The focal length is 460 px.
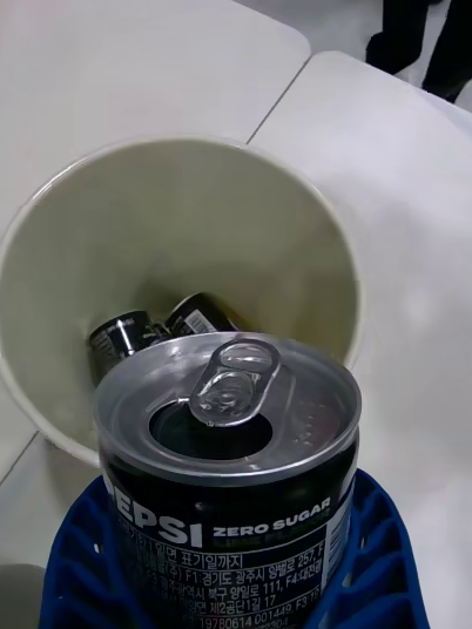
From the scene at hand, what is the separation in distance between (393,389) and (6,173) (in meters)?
0.501

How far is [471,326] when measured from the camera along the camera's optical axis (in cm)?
50.8

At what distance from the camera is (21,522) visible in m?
0.410

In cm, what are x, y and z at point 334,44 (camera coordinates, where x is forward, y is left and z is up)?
(175.0, -37.2, 102.8)

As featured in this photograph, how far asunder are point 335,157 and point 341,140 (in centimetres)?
3.0

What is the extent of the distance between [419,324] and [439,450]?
13.4 centimetres

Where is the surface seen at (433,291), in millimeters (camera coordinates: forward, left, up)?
(521, -224, 26)

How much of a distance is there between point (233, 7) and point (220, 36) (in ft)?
0.215

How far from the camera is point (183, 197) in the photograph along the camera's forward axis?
0.329 meters

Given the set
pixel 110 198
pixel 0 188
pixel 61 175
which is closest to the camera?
pixel 61 175

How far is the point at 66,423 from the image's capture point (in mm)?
263

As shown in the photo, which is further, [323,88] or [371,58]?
[371,58]

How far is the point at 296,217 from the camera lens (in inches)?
11.90

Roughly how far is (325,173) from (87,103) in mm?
314

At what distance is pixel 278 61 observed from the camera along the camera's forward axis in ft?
2.081

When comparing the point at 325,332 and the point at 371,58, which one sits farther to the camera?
the point at 371,58

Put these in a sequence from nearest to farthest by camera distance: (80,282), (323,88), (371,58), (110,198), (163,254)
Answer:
1. (110,198)
2. (80,282)
3. (163,254)
4. (323,88)
5. (371,58)

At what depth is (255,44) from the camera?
0.643 metres

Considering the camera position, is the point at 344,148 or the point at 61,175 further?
the point at 344,148

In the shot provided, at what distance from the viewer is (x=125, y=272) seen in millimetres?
377

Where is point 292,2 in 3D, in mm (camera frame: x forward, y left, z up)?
(1815, -224, 1228)

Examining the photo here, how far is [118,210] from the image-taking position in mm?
322

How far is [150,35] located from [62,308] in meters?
0.490
